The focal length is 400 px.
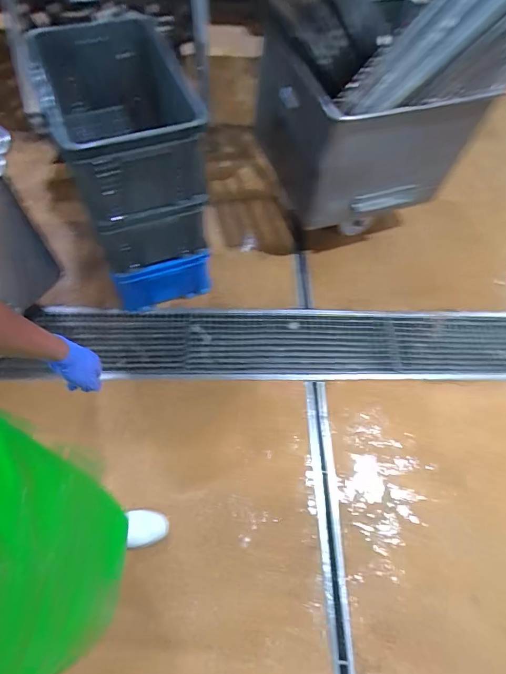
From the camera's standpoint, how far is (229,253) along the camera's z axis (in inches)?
60.06

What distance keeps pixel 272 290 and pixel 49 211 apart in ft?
2.883

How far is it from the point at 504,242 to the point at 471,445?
3.107 feet

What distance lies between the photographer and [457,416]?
1298 millimetres

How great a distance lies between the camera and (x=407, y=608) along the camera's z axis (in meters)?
1.080

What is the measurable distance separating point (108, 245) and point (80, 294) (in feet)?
1.873

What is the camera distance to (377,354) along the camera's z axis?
4.760ft

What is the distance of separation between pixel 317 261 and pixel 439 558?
1059 mm

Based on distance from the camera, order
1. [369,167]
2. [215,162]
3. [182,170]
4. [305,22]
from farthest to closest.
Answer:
[215,162] > [369,167] > [305,22] > [182,170]

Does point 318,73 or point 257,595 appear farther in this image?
point 318,73

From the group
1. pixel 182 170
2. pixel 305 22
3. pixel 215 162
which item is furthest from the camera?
pixel 215 162

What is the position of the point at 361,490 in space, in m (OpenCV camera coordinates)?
(0.329, 0.469, 1.232)

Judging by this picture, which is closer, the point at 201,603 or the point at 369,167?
the point at 201,603

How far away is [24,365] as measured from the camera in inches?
49.45

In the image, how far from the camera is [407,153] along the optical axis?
4.077ft

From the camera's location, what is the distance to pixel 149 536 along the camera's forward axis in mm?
1064

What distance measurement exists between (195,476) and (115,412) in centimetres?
30.5

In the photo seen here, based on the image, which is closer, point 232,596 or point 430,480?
point 232,596

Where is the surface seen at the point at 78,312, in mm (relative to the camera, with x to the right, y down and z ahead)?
(-598, -84, 1382)

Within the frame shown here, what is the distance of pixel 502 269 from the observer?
1.689 metres

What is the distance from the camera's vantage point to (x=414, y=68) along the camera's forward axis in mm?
1205

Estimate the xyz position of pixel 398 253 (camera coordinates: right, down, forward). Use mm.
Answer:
(569, -328, 1580)

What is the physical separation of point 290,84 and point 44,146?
3.095 ft
